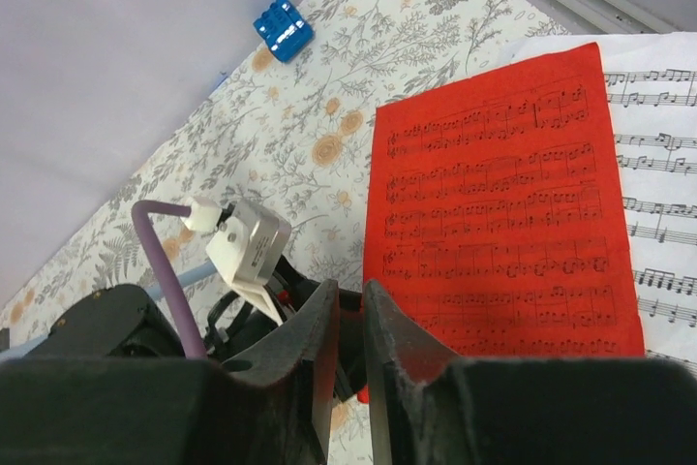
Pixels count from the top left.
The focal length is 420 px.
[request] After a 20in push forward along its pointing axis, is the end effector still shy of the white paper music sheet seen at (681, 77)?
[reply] No
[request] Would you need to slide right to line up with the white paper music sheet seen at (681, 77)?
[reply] Yes
